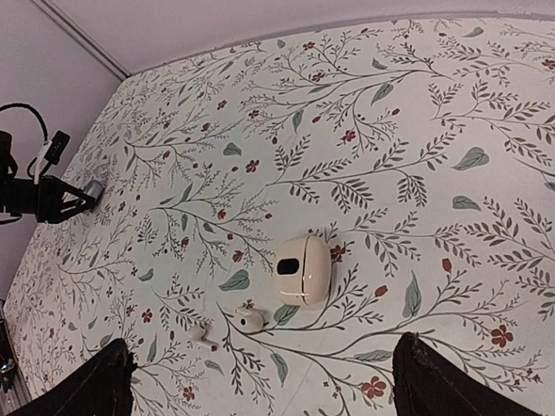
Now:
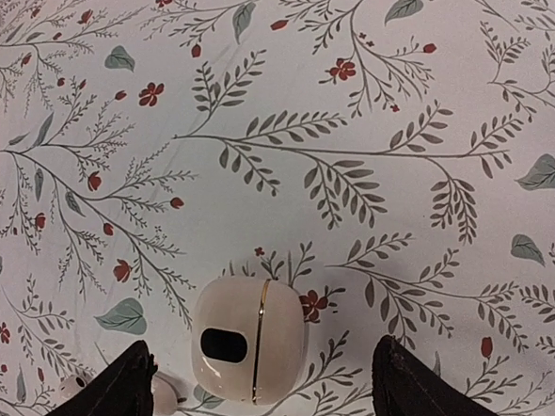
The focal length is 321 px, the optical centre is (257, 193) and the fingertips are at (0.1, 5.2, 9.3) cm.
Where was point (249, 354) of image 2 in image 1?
[300, 267]
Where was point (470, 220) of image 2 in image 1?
[422, 195]
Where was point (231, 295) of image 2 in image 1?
[293, 244]
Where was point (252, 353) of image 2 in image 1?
[301, 265]
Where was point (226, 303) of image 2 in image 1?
[290, 248]
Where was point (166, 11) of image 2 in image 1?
[256, 120]
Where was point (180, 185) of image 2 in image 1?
[270, 208]
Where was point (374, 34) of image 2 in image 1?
[365, 112]
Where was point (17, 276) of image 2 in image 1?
[164, 276]
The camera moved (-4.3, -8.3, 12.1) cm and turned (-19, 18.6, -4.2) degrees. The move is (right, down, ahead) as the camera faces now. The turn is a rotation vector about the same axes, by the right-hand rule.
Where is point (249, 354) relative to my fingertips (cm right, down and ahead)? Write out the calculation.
Same point in image 1: (300, 267)
Lens distortion: large, but it mostly cancels out here
With the camera's turn undone = (300, 267) rotated by (19, -18.6, 4.2) degrees = (193, 158)
Parallax in y = 158 - 354 = -196 px
Pixels from centre = 158 - 193 = -35 px
Depth = (focal length × move down - pixels from centre × move ahead) / parallax = (321 × (-8.3) - (-35) × 12.1) / (-196) = (-2664.3 - (-423.5)) / (-196) = -2240.8 / (-196) = 11.4 cm
Right of the camera ≈ -0.3 cm
Down from the camera ≈ 6.3 cm
From the fingertips = (right, down, depth) - fingertips = (-0.3, 6.3, 11.4) - (0.1, 5.2, 9.3) = (-0.4, 1.1, 2.1) cm
Is that point where the fingertips would close? no
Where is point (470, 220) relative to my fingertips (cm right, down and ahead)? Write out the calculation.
Same point in image 1: (422, 195)
Lens distortion: too large to triangulate
Estimated depth ≈ 12.1 cm
Right of the camera ≈ 9.5 cm
Down from the camera ≈ 1.2 cm
From the fingertips = (right, down, depth) - fingertips = (9.5, 1.2, 12.1) - (0.1, 5.2, 9.3) = (9.4, -4.0, 2.8) cm
Is that point where the fingertips would close? no
